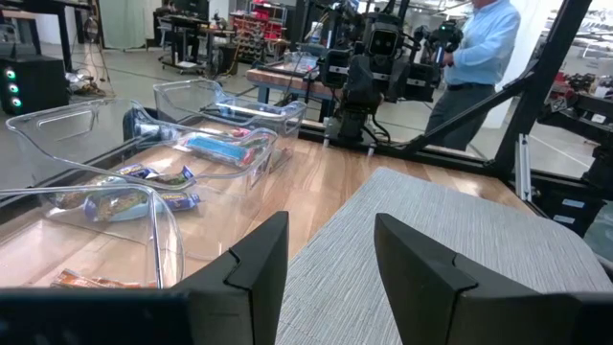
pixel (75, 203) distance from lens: 36.1cm
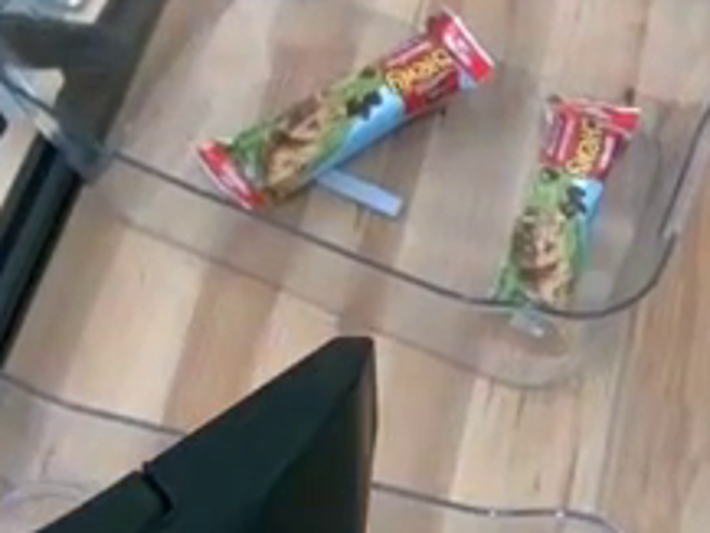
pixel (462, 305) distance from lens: 45.0cm
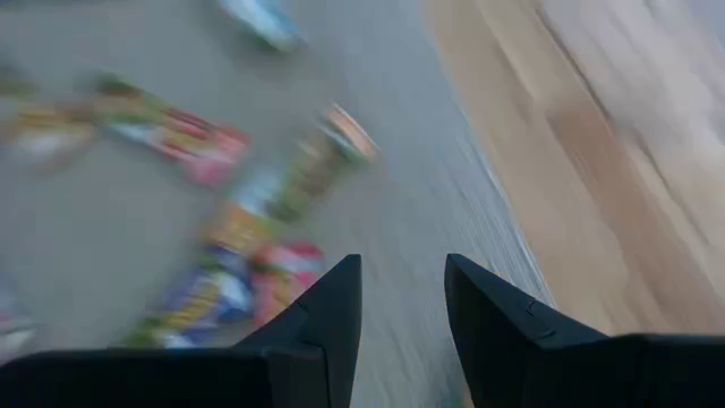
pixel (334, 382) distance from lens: 6.8cm
